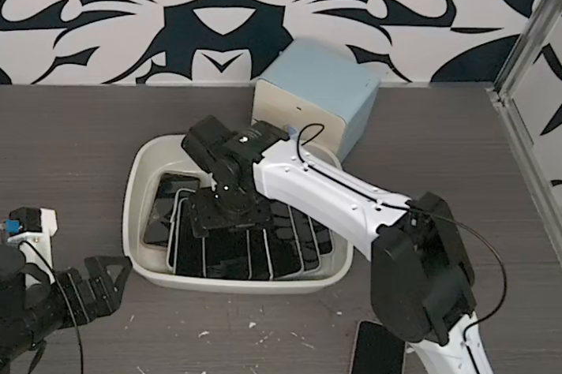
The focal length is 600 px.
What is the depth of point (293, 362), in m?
0.879
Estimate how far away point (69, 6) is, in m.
1.122
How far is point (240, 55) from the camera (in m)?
1.209
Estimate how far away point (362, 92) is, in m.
1.003
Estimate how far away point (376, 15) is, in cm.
114.4
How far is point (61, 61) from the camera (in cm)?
122.4
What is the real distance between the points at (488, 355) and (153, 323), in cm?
46.9
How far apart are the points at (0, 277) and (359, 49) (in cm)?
88.5
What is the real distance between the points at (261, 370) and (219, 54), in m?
0.617
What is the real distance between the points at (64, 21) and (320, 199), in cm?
69.7
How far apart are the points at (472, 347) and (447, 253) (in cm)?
10.7
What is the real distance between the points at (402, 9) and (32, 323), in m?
0.878
